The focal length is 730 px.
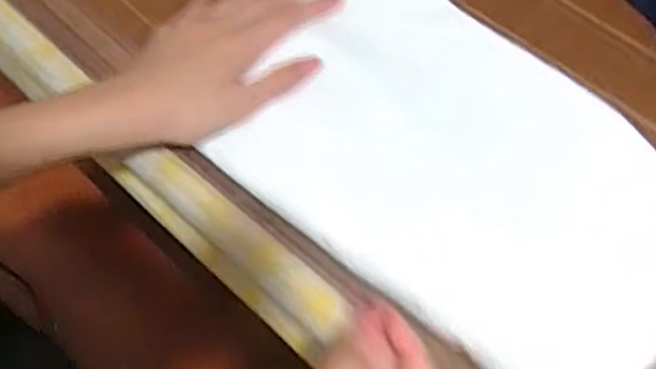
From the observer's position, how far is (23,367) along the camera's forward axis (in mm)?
788

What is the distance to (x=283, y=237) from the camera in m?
0.398

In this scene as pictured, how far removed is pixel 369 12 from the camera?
434 millimetres

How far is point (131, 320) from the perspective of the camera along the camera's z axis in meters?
0.906

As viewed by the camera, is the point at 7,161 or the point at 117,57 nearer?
the point at 7,161

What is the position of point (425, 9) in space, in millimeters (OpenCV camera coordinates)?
(55, -101, 428)

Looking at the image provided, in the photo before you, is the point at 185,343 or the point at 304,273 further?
the point at 185,343

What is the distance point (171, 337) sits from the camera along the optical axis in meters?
0.915

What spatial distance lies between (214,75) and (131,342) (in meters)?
0.604

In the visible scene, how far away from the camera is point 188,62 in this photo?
39.6 centimetres

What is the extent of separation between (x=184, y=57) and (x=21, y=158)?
0.338 feet

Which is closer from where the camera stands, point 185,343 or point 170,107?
point 170,107

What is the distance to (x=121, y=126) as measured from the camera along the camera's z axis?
38.0cm

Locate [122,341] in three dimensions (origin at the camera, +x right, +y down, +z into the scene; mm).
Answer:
(-260, 198, 907)

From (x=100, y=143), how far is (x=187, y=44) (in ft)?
0.245

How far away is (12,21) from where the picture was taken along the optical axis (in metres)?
0.453

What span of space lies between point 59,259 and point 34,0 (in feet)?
1.563

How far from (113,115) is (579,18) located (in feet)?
0.973

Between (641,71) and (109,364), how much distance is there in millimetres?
706

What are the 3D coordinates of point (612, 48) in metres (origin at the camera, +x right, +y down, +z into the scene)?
(0.177, -0.085, 0.471)

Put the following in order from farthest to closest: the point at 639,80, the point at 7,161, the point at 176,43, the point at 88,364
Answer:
the point at 88,364 → the point at 639,80 → the point at 176,43 → the point at 7,161

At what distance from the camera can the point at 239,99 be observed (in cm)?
40.4

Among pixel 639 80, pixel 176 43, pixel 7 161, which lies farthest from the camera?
pixel 639 80
